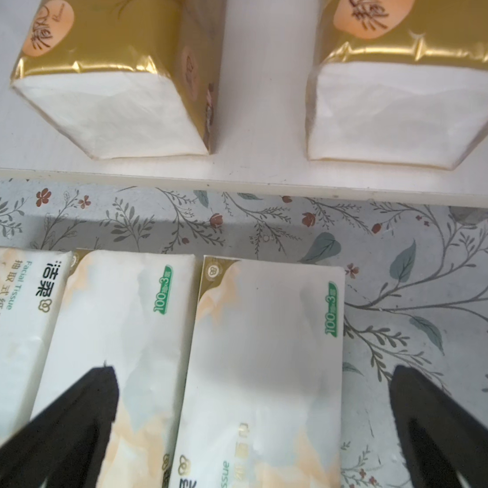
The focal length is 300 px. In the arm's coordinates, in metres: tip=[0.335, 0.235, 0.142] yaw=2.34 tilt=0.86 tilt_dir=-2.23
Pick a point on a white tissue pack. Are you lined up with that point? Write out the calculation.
White tissue pack: pixel (258, 435)
Going straight down, the gripper lands at: (275, 372)
Gap right in the image ≈ -0.009 m
Gap up in the image ≈ -0.027 m
Image right, in the arm's axes = (cos(yaw), sin(yaw)) = (cos(2.34), sin(2.34)) = (-0.696, 0.718)
Image up, in the arm's axes = (-sin(yaw), cos(yaw)) = (-0.718, -0.696)
Move = gap right × image right + gap up × image up = -0.009 × (-0.696, 0.718) + (-0.027) × (-0.718, -0.696) = (0.026, 0.012) m
Target = tip + move = (0.335, 0.235) + (0.026, 0.012) = (0.361, 0.247) m
Length of the move = √(0.026² + 0.012²) = 0.029 m
Lined up (within 0.02 m)? 0.029 ≥ 0.02, so no
